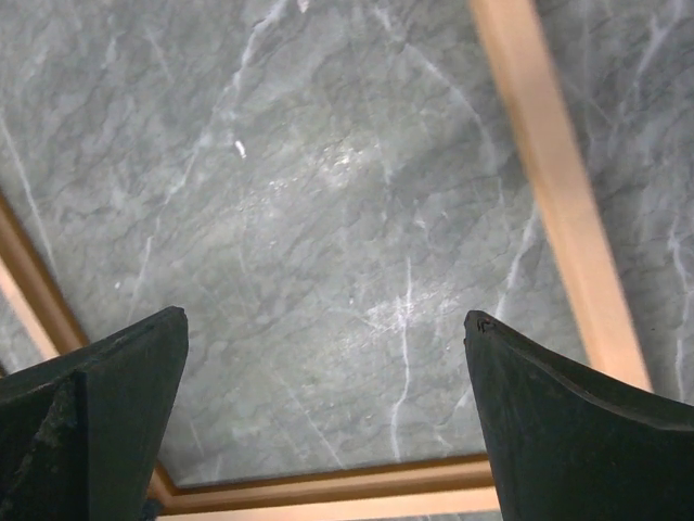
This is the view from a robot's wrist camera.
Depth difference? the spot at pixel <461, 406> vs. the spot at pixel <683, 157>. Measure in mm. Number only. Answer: 68
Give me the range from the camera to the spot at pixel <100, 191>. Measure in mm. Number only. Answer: 271
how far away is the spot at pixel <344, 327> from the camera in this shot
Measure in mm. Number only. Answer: 253
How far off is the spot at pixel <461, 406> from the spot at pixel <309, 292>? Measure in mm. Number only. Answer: 100
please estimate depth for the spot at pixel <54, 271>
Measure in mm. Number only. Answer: 306
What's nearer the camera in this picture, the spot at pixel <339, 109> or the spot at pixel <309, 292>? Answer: spot at pixel <339, 109>
